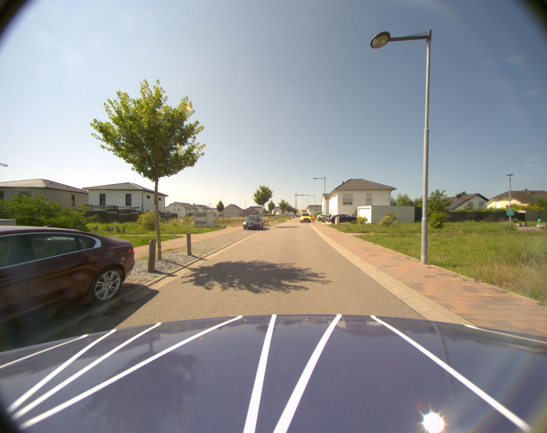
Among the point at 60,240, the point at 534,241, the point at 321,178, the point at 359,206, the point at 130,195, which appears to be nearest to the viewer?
the point at 60,240

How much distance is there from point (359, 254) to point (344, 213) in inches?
1115

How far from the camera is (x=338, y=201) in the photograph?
34.3 m

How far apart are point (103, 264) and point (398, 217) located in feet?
105

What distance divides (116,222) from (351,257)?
78.9ft

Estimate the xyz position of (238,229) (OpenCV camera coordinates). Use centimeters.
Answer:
(-373, 116, 1968)

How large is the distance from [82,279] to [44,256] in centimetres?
97

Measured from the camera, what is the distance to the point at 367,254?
24.9 ft

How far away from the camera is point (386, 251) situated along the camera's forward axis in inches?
314

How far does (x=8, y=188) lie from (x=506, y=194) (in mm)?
105418

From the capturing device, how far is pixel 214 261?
7171mm

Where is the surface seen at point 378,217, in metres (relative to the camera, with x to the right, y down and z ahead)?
(14.66, -0.23, 27.13)

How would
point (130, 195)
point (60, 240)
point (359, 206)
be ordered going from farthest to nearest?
point (130, 195)
point (359, 206)
point (60, 240)

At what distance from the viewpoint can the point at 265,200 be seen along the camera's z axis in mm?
24950

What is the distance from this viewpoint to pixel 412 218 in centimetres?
2797

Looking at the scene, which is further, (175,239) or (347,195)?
(347,195)

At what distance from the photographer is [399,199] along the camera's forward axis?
69191 mm

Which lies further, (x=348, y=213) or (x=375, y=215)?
(x=348, y=213)

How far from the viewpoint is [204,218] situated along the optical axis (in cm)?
2049

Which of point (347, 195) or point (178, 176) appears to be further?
point (347, 195)

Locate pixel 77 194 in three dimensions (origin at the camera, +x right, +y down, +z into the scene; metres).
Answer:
(-39.97, -4.89, 38.98)

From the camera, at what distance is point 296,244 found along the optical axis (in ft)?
34.4

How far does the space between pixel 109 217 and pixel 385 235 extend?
93.3ft
